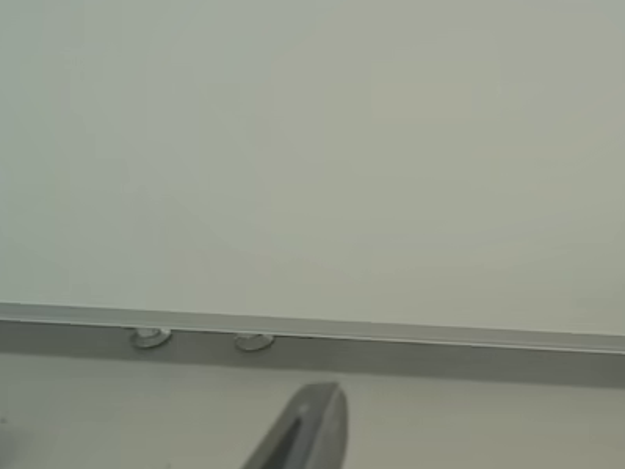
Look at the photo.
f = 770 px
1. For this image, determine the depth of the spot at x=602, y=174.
54.7 cm.
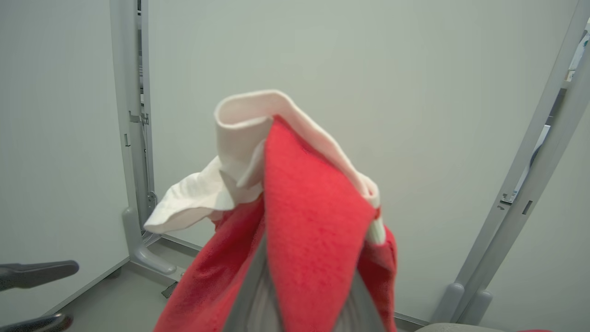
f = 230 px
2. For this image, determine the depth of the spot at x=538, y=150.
46.3 cm.
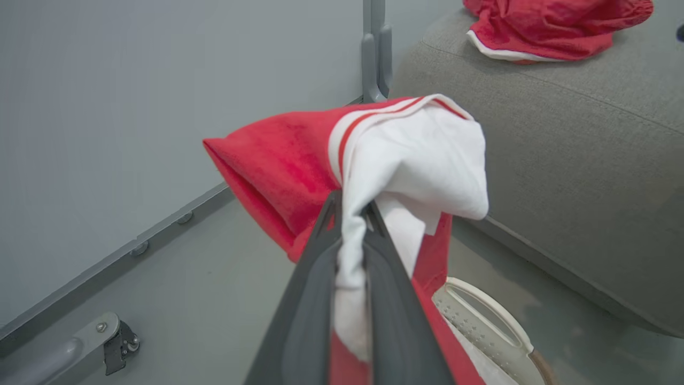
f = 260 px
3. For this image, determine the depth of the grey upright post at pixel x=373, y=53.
66.6 cm.
